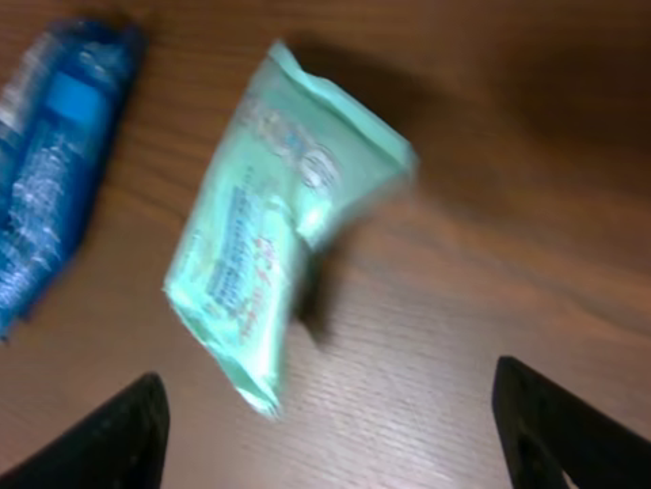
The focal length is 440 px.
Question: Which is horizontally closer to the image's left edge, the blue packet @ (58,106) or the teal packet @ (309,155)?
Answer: The blue packet

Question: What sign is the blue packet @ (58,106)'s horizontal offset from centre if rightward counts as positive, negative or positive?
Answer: Negative

